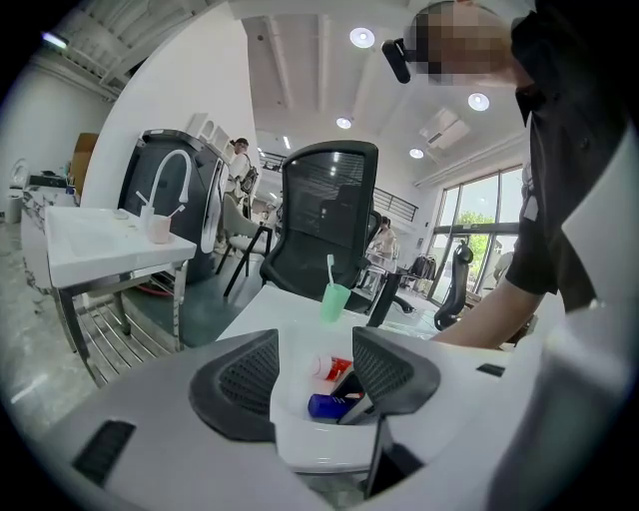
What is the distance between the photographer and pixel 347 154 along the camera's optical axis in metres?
0.387

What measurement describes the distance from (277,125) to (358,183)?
6.827m

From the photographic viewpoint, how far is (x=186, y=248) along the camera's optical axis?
0.441 meters

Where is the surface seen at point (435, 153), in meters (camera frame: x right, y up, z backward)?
(4.353, 3.755, -3.957)

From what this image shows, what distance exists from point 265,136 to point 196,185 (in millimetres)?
6338

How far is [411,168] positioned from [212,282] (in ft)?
24.096

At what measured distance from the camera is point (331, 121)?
4591 millimetres

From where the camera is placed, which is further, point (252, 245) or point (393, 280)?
point (252, 245)

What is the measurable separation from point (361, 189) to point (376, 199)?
6.180m

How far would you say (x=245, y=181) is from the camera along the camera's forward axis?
1.778m

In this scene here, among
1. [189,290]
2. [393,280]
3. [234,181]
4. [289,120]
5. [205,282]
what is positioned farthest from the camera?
[289,120]

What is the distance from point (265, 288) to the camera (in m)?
0.426

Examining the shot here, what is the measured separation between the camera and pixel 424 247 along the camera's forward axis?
5.079 m

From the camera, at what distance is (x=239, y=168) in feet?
5.612

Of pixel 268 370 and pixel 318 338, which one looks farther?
pixel 318 338

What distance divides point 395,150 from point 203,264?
701.4 cm

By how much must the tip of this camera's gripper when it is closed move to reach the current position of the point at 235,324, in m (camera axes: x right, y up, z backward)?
(-0.155, -0.072, -0.134)

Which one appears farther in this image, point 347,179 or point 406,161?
point 406,161

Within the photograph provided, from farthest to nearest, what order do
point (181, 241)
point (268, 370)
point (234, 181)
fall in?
point (234, 181) > point (181, 241) > point (268, 370)

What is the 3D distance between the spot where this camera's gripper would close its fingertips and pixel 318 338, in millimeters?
258

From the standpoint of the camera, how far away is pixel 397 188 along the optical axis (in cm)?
544.0

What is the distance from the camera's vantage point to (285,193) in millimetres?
680

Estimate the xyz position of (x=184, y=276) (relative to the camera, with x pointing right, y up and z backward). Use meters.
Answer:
(-0.513, -0.080, -0.479)

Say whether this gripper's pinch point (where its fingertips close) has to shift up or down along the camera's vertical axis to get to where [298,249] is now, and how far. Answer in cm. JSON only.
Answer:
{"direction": "up", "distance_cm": 8.8}

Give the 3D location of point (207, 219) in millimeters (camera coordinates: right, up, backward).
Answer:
(-821, 286, -986)

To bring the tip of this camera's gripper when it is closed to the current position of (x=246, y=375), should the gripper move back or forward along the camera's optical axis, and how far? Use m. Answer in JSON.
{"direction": "back", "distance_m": 0.046}

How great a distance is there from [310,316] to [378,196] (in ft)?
21.131
